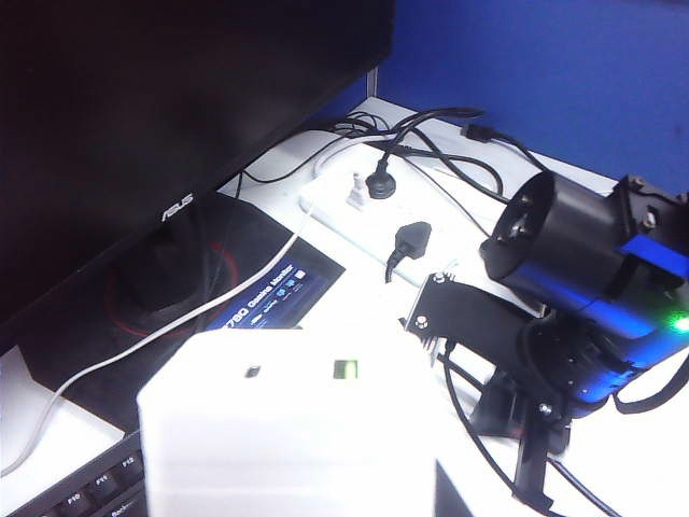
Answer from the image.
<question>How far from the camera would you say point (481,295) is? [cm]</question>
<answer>Its depth is about 31.6 cm.</answer>
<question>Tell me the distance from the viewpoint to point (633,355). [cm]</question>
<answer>About 24.4 cm from the camera.</answer>
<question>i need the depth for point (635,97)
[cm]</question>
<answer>It's about 61.0 cm away.</answer>
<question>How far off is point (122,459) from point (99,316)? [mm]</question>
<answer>About 154 mm.</answer>
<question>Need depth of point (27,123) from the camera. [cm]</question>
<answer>24.8 cm, roughly.</answer>
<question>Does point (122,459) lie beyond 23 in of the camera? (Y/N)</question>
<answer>N</answer>
